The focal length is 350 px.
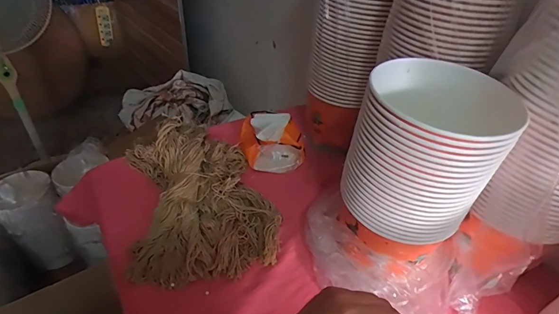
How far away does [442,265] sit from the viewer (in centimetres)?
46.9

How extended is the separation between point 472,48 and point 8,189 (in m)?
1.217

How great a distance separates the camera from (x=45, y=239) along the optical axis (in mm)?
1090

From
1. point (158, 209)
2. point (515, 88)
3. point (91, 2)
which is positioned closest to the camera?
point (515, 88)

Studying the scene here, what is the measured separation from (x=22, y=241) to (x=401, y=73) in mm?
1188

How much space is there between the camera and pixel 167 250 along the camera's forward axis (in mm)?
520

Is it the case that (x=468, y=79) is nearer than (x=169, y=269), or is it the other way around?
(x=468, y=79)

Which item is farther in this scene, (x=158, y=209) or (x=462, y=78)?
(x=158, y=209)

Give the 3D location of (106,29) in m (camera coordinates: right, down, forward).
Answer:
(-1.014, -0.749, 2.024)

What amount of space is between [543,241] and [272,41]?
36.53 inches

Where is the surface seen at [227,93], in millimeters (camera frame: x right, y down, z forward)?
(-205, -252, 1361)

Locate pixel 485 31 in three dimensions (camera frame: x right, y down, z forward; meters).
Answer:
(0.251, -0.153, 0.423)

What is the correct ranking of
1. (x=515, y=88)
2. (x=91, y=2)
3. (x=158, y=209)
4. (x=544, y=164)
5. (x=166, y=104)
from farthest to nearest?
(x=91, y=2) → (x=166, y=104) → (x=158, y=209) → (x=515, y=88) → (x=544, y=164)

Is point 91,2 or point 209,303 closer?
point 209,303

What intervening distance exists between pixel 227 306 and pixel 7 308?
2.013 feet

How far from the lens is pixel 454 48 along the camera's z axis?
17.36 inches

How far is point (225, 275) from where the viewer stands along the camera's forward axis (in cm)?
51.5

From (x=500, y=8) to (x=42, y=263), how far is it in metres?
1.359

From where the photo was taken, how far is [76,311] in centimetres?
80.7

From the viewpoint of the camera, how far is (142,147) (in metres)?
0.680

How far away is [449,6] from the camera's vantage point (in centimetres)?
41.4

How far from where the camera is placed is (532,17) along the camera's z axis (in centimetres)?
35.7

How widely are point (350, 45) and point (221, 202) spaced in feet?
1.133
